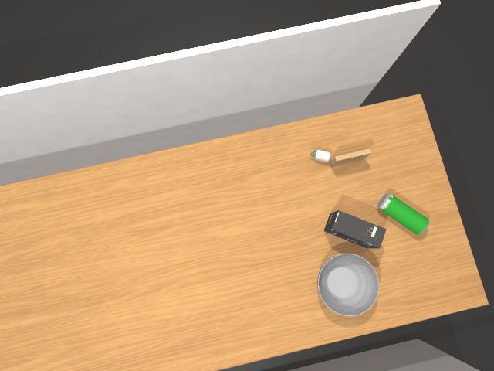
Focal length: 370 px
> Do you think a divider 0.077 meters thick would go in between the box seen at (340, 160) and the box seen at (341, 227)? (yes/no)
Yes.
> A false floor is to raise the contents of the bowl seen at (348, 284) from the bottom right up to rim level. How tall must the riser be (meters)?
0.065
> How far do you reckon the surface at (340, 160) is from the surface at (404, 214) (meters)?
0.228
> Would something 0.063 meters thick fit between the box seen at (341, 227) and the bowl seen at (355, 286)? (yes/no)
No.
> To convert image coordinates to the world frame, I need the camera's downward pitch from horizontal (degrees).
80
